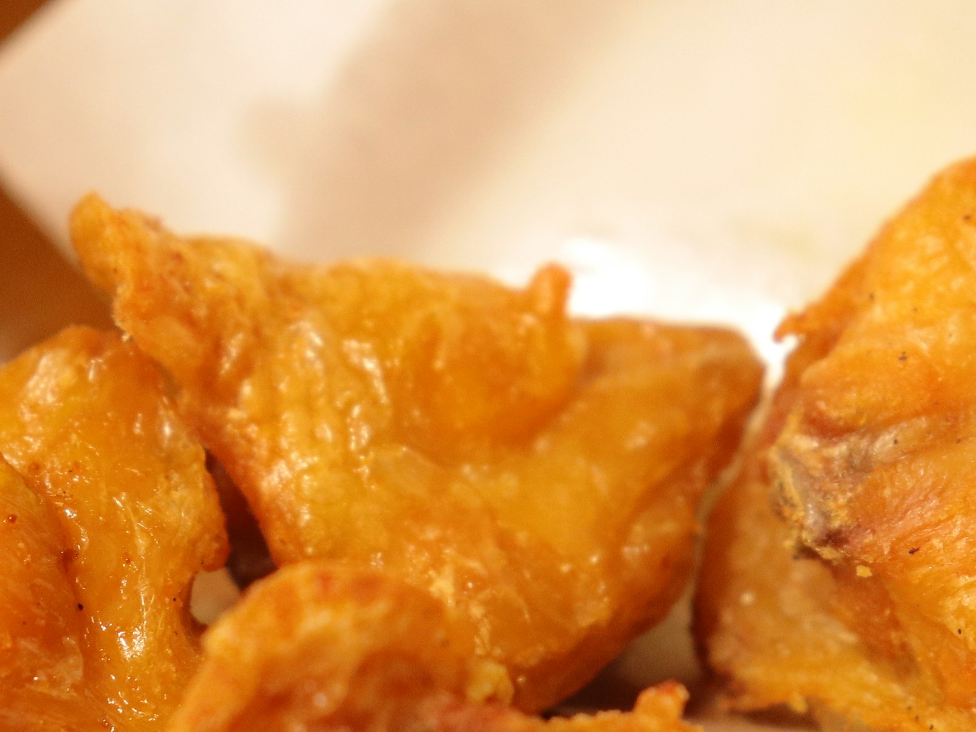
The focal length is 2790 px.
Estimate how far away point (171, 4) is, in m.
0.33
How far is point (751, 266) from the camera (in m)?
0.31
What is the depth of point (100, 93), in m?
0.33
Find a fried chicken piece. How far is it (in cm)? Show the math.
Location: (444, 427)
Opposite edges: (78, 254), (688, 537)
Span in pixels = sqrt((688 - 78)^2 + (537 - 254)^2) = 672 px
Actual span ≈ 6.0 cm
Depth = focal length * actual span / span in pixels = 2790 * 6.0 / 672 = 24.9 cm
